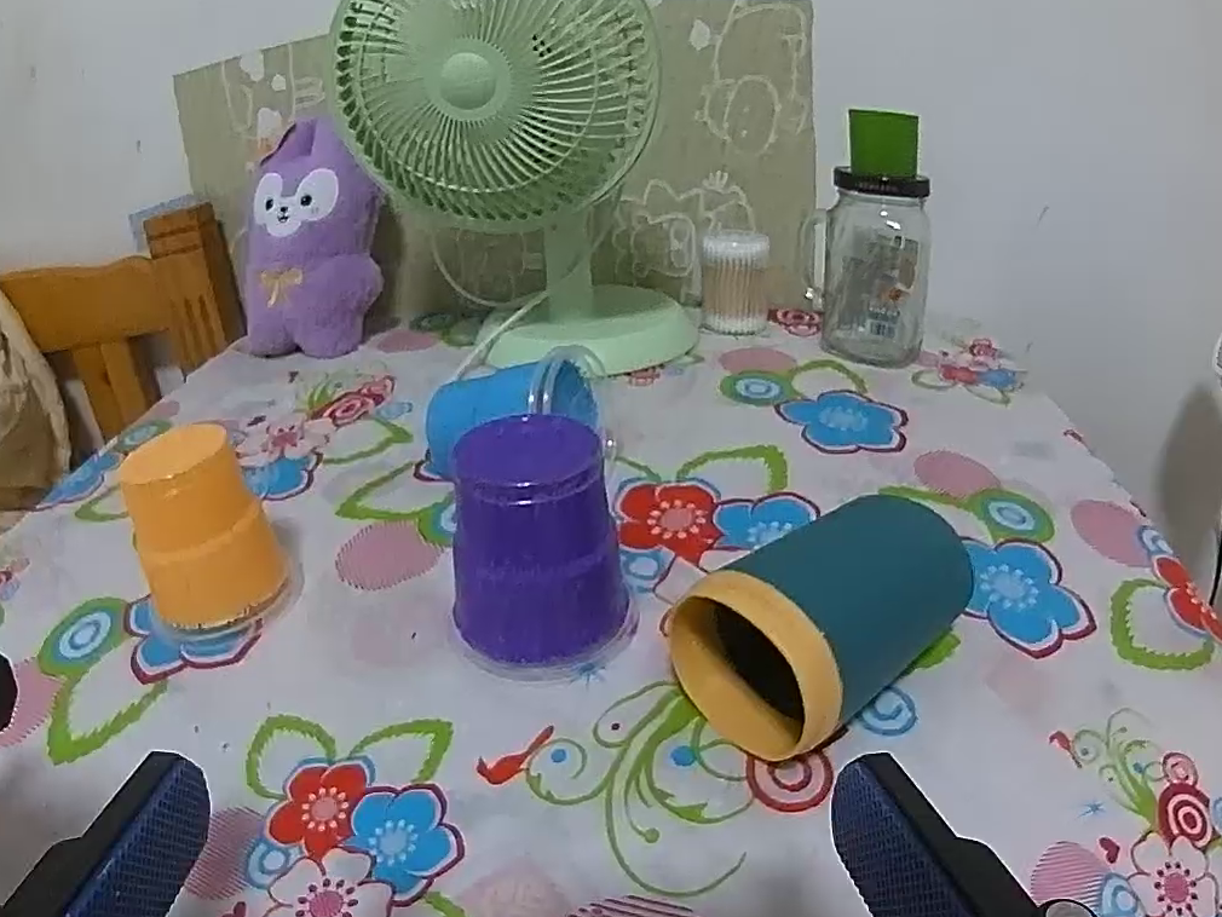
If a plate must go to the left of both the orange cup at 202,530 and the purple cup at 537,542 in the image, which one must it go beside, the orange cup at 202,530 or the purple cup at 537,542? the orange cup
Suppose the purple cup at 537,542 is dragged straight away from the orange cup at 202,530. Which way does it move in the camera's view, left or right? right
